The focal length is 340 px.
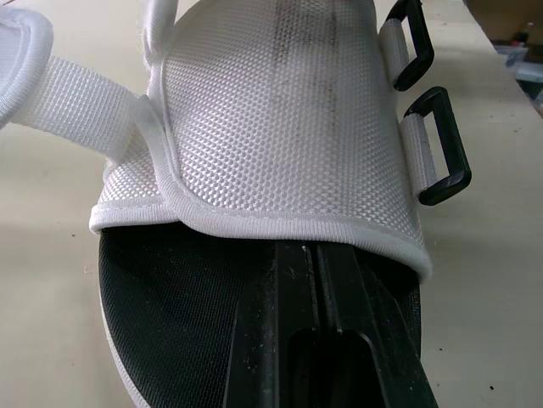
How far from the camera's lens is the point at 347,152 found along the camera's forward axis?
0.298 feet

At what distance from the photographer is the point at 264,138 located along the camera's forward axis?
93 millimetres

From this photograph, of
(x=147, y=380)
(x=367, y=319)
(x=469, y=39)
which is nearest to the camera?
(x=367, y=319)

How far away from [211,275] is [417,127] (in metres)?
0.080

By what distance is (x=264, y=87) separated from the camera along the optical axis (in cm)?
9.8

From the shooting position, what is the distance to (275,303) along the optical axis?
0.201 feet

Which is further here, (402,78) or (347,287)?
(402,78)

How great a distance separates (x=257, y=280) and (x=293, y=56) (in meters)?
0.069

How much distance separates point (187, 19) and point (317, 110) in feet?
0.225

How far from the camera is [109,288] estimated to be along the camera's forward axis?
105 millimetres

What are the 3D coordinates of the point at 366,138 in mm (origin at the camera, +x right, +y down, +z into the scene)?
(26, -19, 95)

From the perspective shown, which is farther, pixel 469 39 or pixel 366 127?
pixel 469 39

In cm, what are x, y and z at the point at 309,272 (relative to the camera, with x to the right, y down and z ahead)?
(0.7, 1.4, 6.8)

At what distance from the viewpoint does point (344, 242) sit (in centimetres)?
7.6

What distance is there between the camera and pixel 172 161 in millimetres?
101

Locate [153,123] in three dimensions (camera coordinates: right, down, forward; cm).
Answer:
(-4.1, -2.8, 11.4)

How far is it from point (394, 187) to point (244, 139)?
4.4cm

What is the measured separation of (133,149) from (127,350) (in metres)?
0.065

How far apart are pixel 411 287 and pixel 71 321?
106 millimetres

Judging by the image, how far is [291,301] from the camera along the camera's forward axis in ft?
0.200

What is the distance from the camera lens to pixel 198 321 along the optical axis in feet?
0.314

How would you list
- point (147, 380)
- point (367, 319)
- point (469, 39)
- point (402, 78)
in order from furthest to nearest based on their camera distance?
1. point (469, 39)
2. point (402, 78)
3. point (147, 380)
4. point (367, 319)

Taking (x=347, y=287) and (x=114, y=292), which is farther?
(x=114, y=292)
